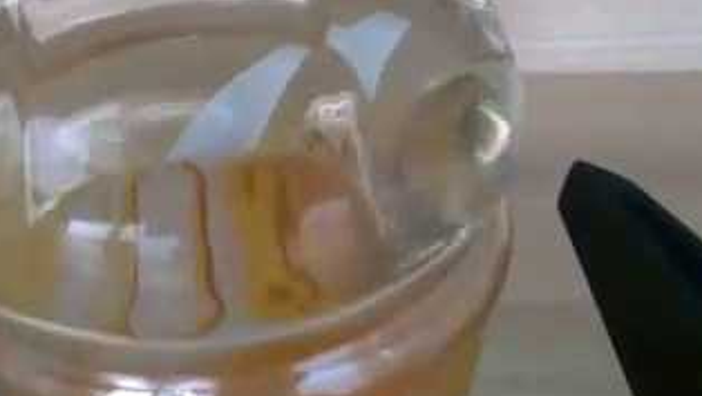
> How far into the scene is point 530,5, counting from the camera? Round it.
Point 530,5 sits about 47 centimetres away.
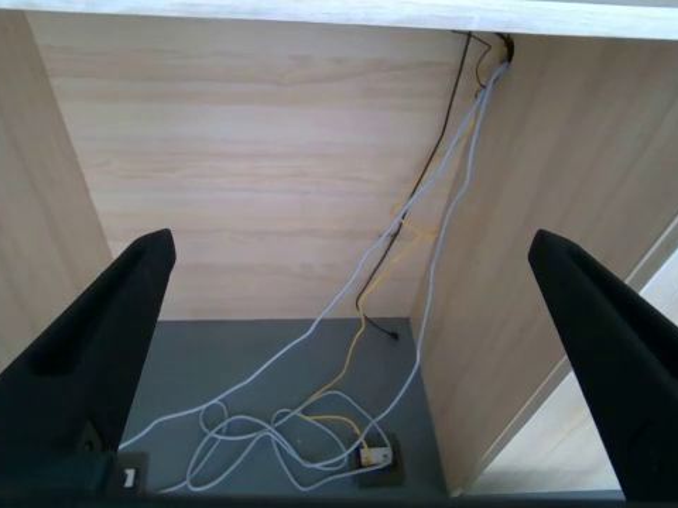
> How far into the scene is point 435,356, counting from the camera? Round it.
Point 435,356 sits about 102 centimetres away.
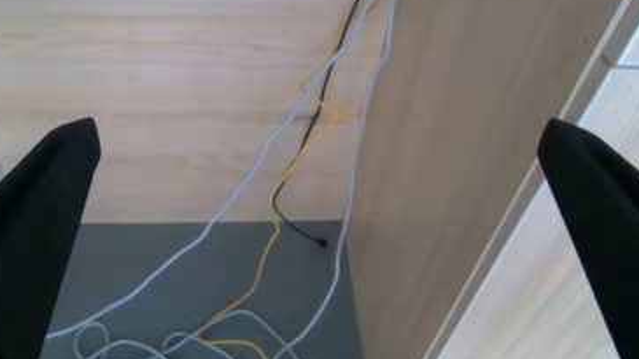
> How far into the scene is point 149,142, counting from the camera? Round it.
Point 149,142 sits about 100 centimetres away.
